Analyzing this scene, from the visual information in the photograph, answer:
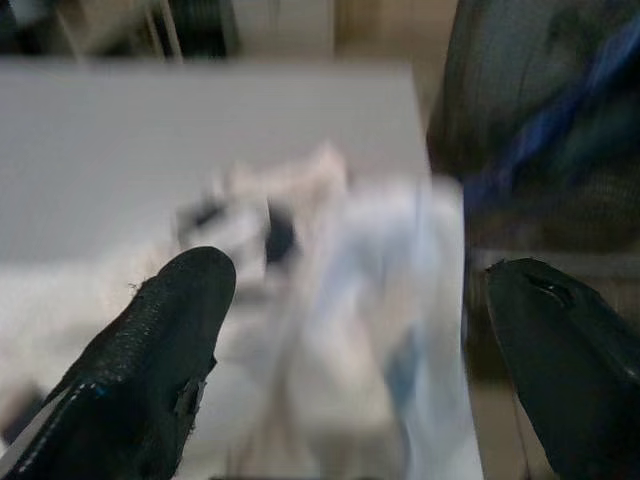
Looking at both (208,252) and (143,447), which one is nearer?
(143,447)

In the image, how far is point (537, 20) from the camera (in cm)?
53.5

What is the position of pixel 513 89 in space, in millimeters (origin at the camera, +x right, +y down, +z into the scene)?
(296, -235, 613)

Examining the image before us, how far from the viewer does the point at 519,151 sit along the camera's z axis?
0.142 meters

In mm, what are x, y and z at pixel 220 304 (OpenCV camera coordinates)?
(-23, 15, 92)

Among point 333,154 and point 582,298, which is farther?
point 333,154

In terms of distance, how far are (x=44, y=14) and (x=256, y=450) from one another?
3.451 feet

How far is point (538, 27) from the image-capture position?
0.540 m

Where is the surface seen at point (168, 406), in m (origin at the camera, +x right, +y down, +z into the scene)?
(-0.026, 0.028, 0.066)

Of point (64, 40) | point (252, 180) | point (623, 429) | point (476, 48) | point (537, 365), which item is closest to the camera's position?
point (623, 429)

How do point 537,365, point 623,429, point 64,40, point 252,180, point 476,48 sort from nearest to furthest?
point 623,429, point 537,365, point 252,180, point 476,48, point 64,40

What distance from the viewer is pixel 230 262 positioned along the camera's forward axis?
101 millimetres

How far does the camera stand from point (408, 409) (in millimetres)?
243

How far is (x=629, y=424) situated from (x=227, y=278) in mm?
81

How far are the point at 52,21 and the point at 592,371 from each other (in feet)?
3.816

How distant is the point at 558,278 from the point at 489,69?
639 mm

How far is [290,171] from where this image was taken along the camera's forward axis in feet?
1.373

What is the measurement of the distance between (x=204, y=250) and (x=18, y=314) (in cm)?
28.3

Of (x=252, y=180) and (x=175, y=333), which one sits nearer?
(x=175, y=333)

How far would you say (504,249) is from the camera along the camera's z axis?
0.783 metres

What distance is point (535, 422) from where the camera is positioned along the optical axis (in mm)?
81

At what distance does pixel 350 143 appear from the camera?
45.2 cm
